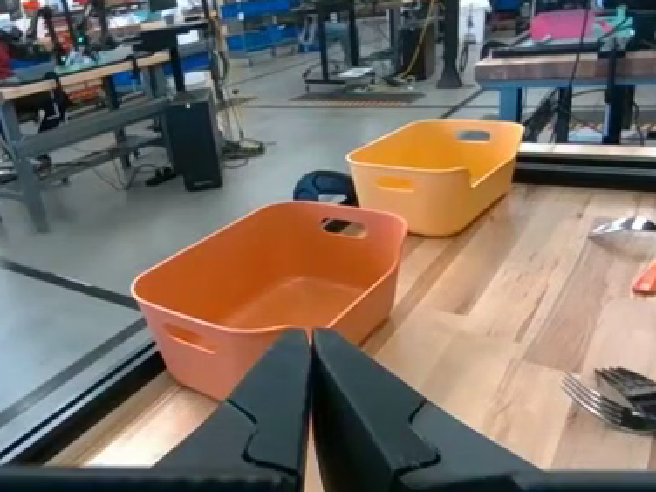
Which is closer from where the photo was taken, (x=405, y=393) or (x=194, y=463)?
(x=194, y=463)

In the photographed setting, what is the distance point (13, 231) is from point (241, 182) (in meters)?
1.459

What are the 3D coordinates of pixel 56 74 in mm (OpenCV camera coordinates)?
(-1597, -1013, 3168)

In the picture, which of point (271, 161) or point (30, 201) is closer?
point (30, 201)

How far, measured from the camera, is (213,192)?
350.7cm

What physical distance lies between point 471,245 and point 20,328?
2.191 m

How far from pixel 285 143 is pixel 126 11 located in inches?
62.69

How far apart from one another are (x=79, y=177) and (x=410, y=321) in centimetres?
422.2

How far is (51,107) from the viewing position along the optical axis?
11.405 feet

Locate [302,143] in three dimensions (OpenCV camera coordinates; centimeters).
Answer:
(-20.6, -77.1, 430.4)

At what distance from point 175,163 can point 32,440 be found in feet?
11.204

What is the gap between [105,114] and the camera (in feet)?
11.697

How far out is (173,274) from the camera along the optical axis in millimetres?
434

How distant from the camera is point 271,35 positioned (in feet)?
19.196

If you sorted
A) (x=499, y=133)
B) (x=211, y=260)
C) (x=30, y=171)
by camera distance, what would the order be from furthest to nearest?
(x=30, y=171), (x=499, y=133), (x=211, y=260)

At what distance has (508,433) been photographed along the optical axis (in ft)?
1.146

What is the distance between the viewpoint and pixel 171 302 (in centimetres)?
43.3

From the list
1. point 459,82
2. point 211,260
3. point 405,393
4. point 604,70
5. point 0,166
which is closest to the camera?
point 405,393

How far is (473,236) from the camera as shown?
0.615 metres

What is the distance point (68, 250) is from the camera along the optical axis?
290.5 cm

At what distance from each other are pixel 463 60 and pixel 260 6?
1983 mm

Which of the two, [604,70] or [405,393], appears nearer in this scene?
[405,393]

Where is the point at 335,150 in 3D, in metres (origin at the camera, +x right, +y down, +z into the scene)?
(0.041, -0.678, 4.086)
